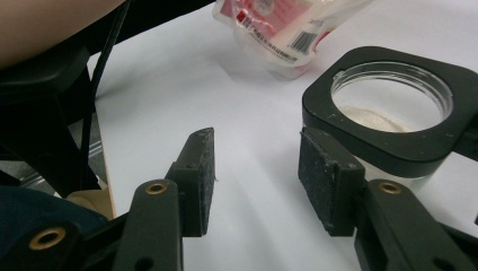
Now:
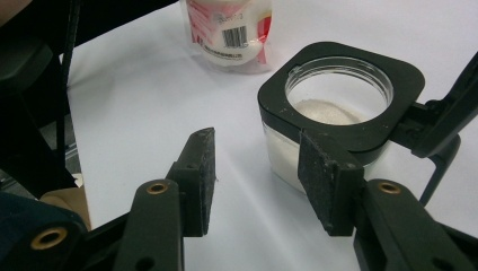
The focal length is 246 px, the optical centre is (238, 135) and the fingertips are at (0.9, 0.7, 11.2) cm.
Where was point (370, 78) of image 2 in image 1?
[421, 85]
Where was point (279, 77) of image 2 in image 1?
[323, 81]
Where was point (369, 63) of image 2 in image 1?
[421, 69]
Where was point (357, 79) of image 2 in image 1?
[407, 86]
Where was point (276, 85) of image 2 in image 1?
[322, 89]
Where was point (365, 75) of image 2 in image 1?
[416, 81]
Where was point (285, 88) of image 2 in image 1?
[331, 93]
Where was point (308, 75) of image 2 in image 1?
[351, 80]
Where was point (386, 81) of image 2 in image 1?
[442, 88]
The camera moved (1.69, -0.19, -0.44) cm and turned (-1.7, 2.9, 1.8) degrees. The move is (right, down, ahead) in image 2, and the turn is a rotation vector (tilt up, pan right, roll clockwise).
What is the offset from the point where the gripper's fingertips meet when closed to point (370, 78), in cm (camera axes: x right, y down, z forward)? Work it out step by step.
Match in image 1: (421, 85)
Lens distortion: small
Corrected for the turn = (421, 85) rotated by (1.7, -2.9, -1.8) degrees = (402, 74)
Shift in x = 402 - 370 = 32 px
Pixels from centre = 402 - 238 = 164 px
Depth = (focal length × move right - pixels from centre × move ahead) / shift = (246 × 1.69 - 164 × (-0.44)) / 32 = (415.74 - (-72.16)) / 32 = 487.9 / 32 = 15.2 cm
Right of the camera = (x - centre x) × depth / focal length = (370 - 238) × 15.2 / 246 = 8.2 cm
Down from the camera = (y - centre y) × depth / focal length = (78 - 135) × 15.2 / 246 = -3.5 cm
Offset = (right, down, depth) - fingertips = (8.2, -3.5, 15.2) - (0.9, 0.7, 11.2) = (7.3, -4.2, 4.0) cm
Is that point where the fingertips would close? no
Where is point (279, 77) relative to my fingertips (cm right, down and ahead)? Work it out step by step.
Match in image 1: (323, 81)
Lens distortion: small
Corrected for the turn = (323, 81) rotated by (1.7, -2.9, -1.8) degrees = (308, 72)
Shift in x = 308 - 279 = 29 px
Pixels from centre = 308 - 238 = 70 px
Depth = (focal length × move right - pixels from centre × move ahead) / shift = (246 × 1.69 - 70 × (-0.44)) / 29 = (415.74 - (-30.8)) / 29 = 446.54 / 29 = 15.4 cm
Right of the camera = (x - centre x) × depth / focal length = (279 - 238) × 15.4 / 246 = 2.6 cm
Down from the camera = (y - centre y) × depth / focal length = (77 - 135) × 15.4 / 246 = -3.6 cm
Offset = (right, down, depth) - fingertips = (2.6, -3.6, 15.4) - (0.9, 0.7, 11.2) = (1.7, -4.3, 4.2) cm
Is that point where the fingertips would close? no
